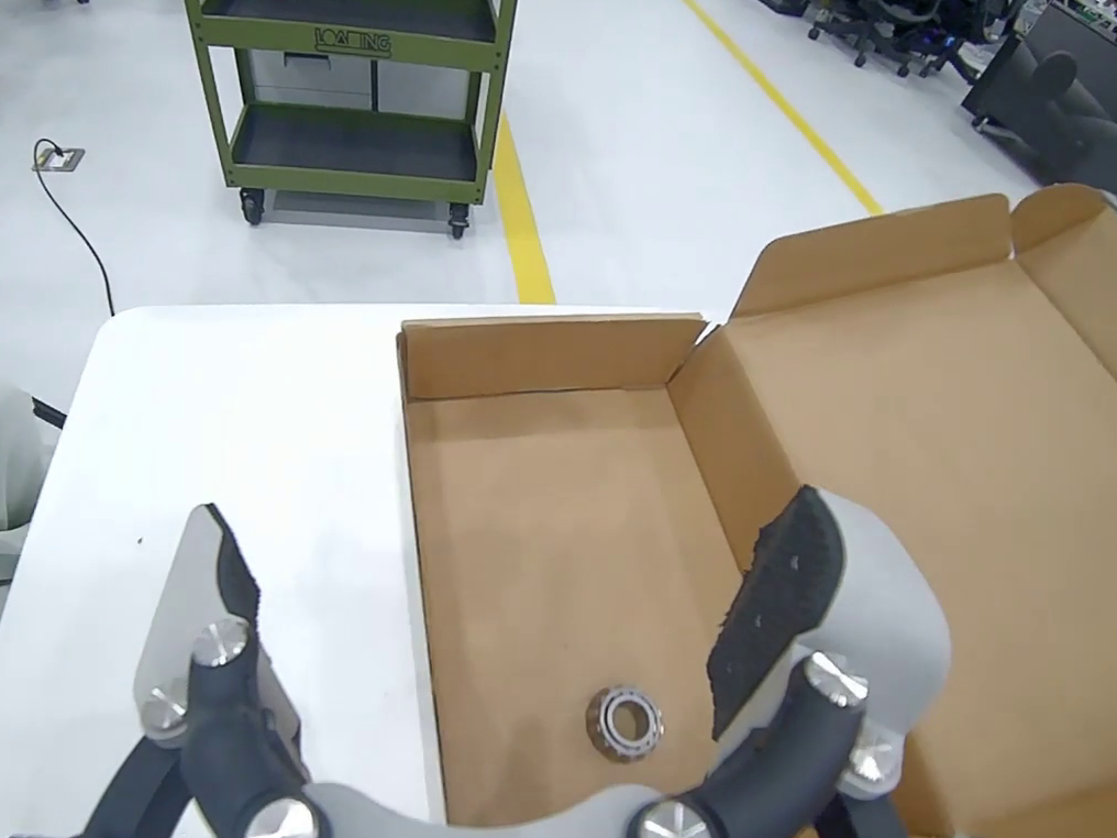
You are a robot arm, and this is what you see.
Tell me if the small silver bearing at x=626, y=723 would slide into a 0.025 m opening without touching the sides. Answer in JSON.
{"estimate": false}
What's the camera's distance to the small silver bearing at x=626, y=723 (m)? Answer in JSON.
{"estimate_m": 0.274}
